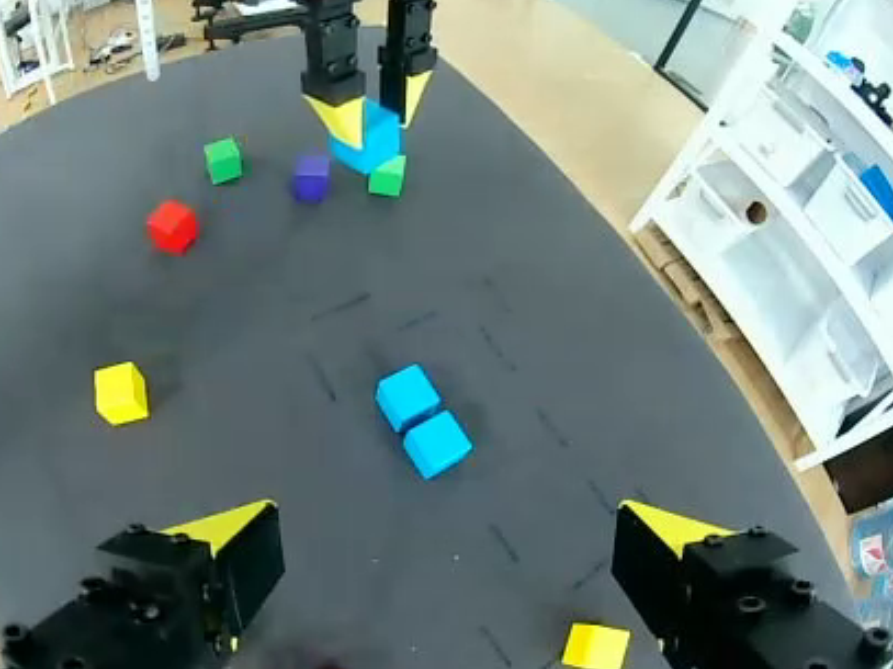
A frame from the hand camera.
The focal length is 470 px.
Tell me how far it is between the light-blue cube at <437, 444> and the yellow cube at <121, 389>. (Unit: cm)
Estimated: 21.4 centimeters.
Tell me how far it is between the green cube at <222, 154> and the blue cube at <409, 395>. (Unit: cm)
Estimated: 29.0 centimeters.
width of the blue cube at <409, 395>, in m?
I'd put it at 0.036 meters.
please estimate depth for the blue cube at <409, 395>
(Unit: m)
Its depth is about 0.299 meters.
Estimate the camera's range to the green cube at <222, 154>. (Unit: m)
Close to 0.364 meters.
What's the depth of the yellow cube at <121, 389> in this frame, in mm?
243 millimeters.
